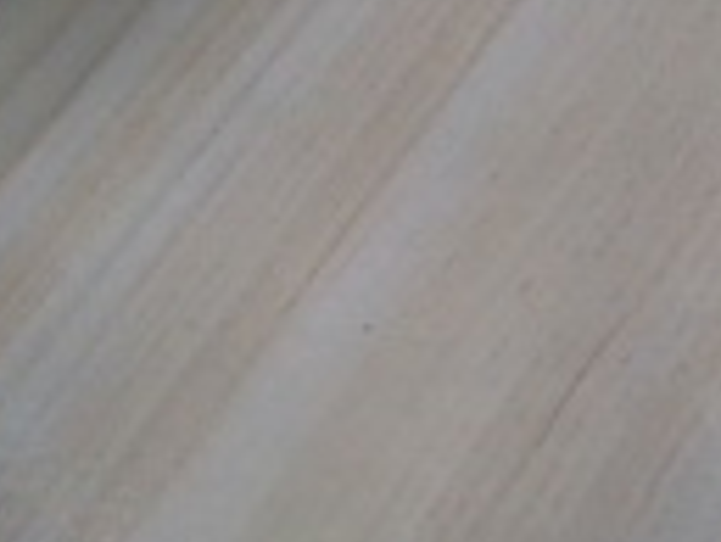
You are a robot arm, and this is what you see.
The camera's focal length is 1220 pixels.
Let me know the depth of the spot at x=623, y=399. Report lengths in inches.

About 4.3 inches

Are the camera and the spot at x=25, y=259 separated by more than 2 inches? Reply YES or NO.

YES

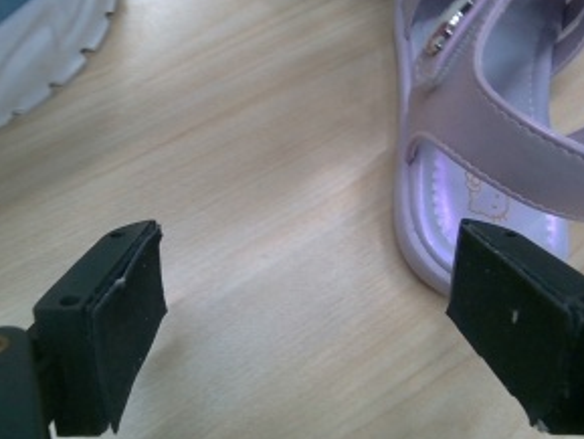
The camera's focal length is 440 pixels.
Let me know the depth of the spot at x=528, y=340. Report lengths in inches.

About 3.0 inches

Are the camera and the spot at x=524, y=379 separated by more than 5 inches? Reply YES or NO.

NO

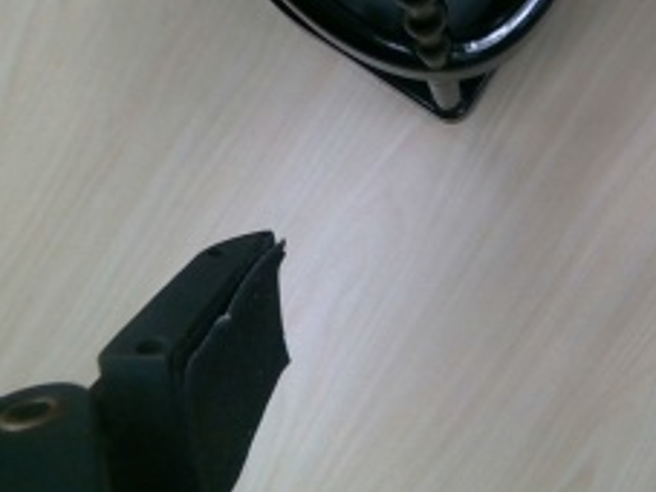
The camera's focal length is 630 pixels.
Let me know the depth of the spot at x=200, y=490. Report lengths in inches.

About 2.9 inches

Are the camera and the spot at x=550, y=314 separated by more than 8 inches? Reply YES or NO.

YES

